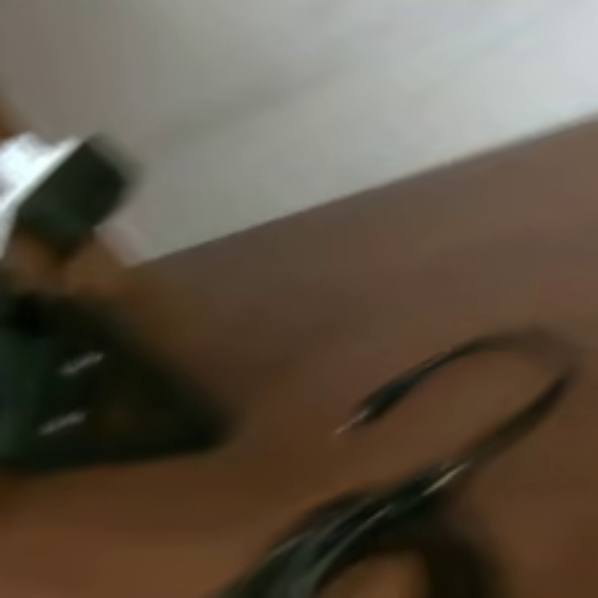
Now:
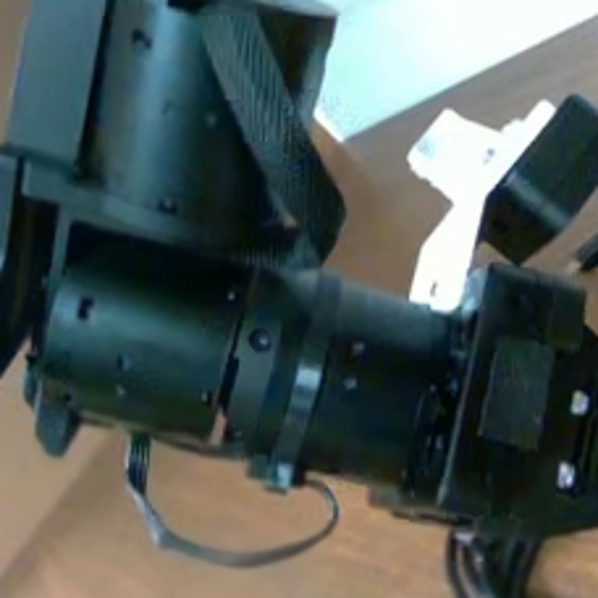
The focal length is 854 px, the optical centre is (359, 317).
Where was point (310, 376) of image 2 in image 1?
moved
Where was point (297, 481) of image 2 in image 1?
moved
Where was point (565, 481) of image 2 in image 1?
moved
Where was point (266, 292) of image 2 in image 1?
moved
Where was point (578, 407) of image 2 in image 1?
moved
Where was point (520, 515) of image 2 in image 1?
moved
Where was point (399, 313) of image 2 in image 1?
moved
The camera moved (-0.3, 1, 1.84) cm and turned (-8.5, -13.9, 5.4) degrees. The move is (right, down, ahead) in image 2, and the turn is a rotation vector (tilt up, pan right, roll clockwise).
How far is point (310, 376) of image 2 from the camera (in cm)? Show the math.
In image 1: it moved, so can't triangulate
Estimated depth ≈ 22.7 cm
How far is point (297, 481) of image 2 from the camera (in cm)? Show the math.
In image 1: it moved, so can't triangulate
Estimated depth ≈ 24.0 cm
